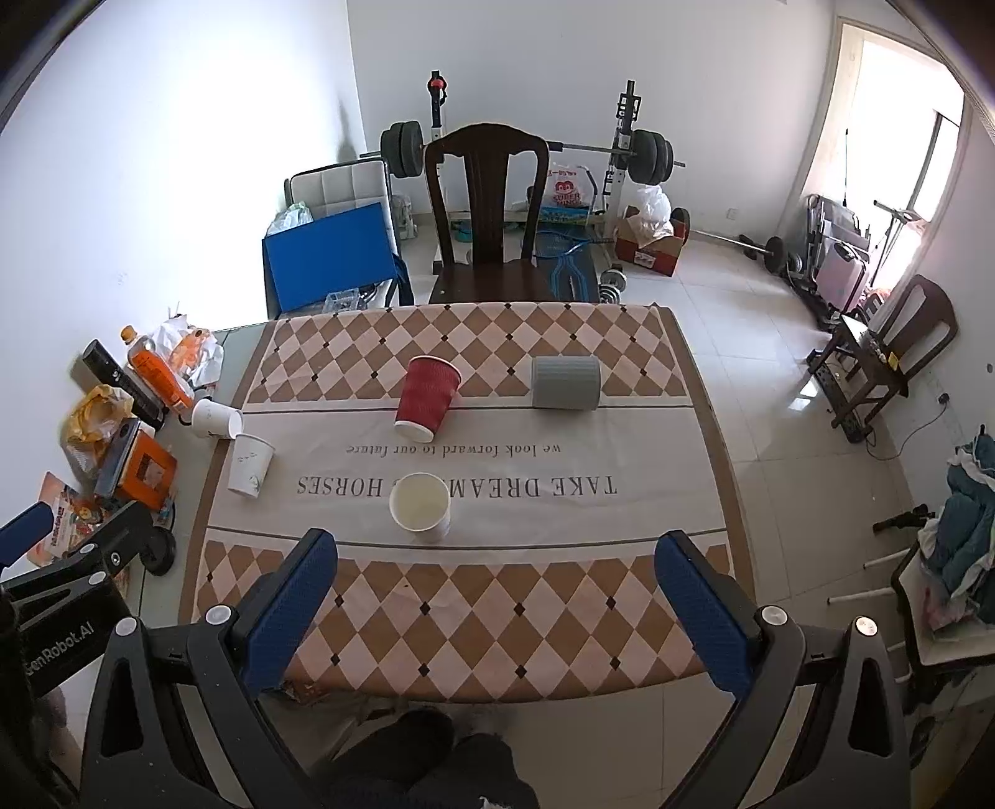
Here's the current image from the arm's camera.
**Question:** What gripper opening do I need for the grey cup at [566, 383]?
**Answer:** 10.2 centimeters

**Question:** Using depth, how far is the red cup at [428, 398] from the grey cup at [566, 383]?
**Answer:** 19.9 centimeters

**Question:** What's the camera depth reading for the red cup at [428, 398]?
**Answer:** 54.2 centimeters

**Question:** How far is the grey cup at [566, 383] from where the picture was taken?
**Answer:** 54.8 centimeters

